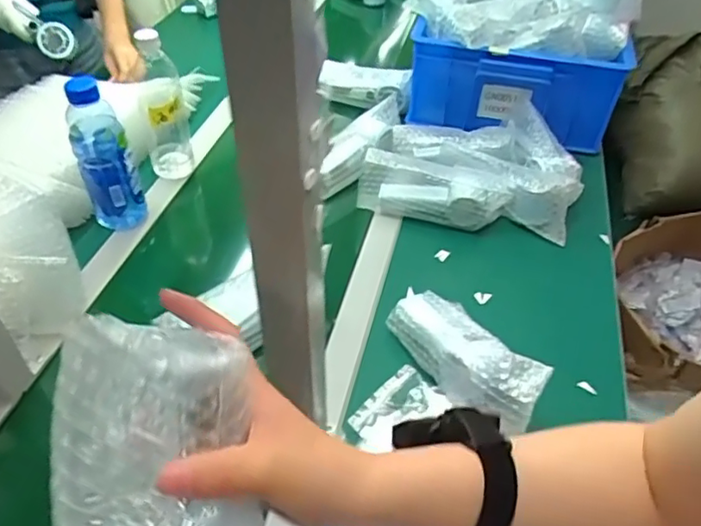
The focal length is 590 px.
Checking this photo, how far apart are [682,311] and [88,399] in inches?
56.48

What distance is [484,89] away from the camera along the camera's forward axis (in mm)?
951

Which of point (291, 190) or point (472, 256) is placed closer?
point (291, 190)

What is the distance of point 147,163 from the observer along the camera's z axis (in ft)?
3.051

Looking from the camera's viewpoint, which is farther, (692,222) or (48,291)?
(692,222)

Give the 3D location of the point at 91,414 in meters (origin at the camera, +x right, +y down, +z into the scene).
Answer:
(-0.111, 0.065, 0.254)

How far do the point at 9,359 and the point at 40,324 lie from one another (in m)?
0.086

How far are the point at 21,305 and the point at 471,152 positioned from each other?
23.96 inches

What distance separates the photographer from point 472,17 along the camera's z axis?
910 millimetres

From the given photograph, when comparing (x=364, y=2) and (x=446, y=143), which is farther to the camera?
(x=364, y=2)

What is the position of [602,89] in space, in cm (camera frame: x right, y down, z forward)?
(38.6, -26.6, 90.6)

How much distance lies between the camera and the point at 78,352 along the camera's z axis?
272 mm

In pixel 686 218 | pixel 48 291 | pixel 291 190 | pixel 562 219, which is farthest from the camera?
pixel 686 218

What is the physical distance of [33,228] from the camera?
659mm

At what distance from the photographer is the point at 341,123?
111.6cm

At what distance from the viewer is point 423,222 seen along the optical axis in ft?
2.792

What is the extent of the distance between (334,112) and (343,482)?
896 millimetres

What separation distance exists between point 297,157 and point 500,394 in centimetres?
35.9

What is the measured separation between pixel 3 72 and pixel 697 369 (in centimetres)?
141.0

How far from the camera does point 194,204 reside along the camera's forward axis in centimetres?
98.0

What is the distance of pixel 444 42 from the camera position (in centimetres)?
91.0

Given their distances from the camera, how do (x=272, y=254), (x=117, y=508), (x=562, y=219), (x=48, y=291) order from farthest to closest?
(x=562, y=219) > (x=48, y=291) > (x=272, y=254) > (x=117, y=508)

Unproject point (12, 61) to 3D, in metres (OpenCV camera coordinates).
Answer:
(-0.643, -0.383, 1.125)
